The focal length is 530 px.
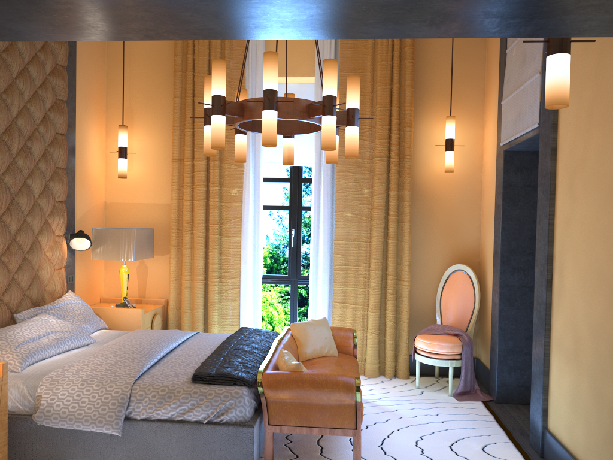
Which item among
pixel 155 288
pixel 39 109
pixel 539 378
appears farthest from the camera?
pixel 155 288

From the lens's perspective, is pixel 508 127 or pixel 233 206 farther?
pixel 233 206

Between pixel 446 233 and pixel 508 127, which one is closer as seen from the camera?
pixel 508 127

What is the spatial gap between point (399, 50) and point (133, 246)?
10.3ft

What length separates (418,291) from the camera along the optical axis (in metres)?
5.38

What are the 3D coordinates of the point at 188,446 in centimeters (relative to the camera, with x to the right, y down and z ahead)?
(-68, 119, 307)

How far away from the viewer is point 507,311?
4525 mm

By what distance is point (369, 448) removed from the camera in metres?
3.55

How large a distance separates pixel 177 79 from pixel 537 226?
366cm

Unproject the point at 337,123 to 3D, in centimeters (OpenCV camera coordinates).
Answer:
(20, -78, 351)

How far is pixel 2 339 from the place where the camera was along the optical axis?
3.50 meters

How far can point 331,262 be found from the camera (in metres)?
5.38

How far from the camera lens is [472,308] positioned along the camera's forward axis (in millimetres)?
5036

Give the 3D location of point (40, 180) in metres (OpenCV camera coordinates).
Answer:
(-2.14, -0.49, 4.27)

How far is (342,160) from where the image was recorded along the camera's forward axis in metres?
5.25

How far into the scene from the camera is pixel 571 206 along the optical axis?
3.18 m

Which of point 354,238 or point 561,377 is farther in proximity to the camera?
point 354,238

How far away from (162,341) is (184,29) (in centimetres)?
278

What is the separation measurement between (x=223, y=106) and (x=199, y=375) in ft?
5.32

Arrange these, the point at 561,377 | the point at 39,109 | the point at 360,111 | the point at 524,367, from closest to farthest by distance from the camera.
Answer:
the point at 561,377, the point at 39,109, the point at 524,367, the point at 360,111

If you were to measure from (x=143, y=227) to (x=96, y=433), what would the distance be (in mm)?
2829

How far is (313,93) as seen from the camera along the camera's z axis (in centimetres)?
563

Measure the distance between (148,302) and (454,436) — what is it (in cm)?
329
